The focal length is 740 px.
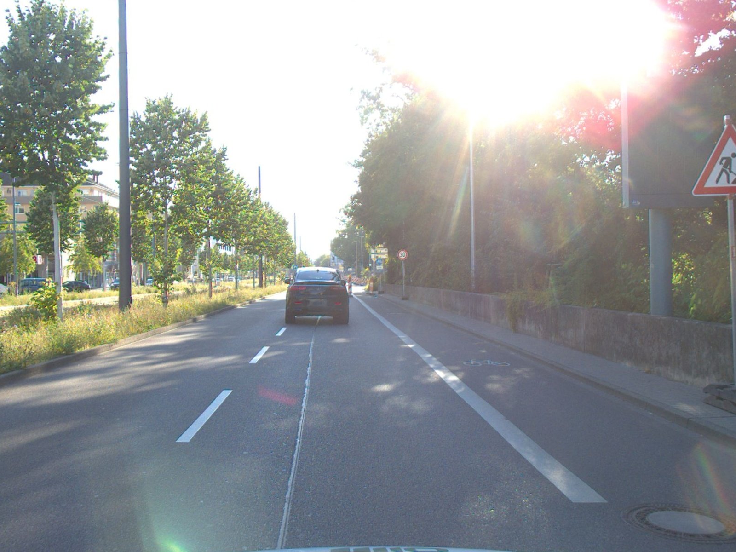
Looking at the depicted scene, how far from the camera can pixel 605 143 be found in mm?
15061

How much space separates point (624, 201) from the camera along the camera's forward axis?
14.1m

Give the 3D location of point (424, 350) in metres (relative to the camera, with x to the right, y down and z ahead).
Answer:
(1.15, 1.43, 15.06)

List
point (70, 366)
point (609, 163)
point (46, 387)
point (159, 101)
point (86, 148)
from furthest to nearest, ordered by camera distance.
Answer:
point (159, 101) > point (86, 148) > point (609, 163) > point (70, 366) > point (46, 387)

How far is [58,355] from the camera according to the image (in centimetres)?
1246

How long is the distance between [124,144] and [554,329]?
42.5ft

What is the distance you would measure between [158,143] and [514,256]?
13230 mm

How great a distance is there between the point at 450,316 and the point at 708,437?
736 inches

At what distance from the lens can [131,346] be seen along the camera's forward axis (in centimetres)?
1571

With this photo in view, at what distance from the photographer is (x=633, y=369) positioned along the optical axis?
36.8 ft

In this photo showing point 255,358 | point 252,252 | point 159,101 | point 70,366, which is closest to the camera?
point 70,366

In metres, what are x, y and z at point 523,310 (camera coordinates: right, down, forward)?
(3.76, 0.79, 18.05)

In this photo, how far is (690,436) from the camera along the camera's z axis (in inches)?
284

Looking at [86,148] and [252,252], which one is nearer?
[86,148]

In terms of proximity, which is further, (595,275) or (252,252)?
(252,252)

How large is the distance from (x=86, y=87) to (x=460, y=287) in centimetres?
1777

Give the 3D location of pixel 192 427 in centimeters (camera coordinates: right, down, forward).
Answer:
(-176, 145, 744)

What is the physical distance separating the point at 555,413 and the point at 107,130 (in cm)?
1190

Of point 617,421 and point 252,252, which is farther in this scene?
point 252,252

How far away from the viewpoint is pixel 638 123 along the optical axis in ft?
37.4

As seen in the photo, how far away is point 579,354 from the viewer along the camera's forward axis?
13.3 m

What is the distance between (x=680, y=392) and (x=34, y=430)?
23.6 feet

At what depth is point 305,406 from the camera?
8.70 m
